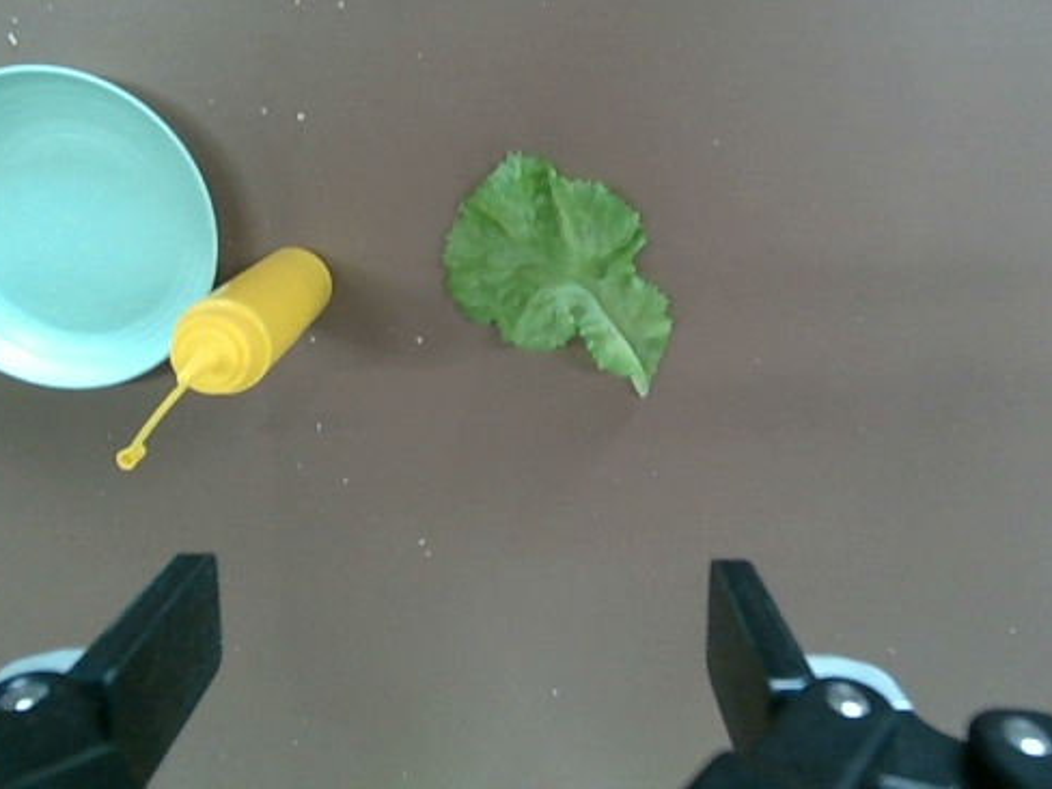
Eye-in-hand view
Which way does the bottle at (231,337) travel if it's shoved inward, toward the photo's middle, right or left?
right

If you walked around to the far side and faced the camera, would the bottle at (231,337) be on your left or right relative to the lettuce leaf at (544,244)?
right

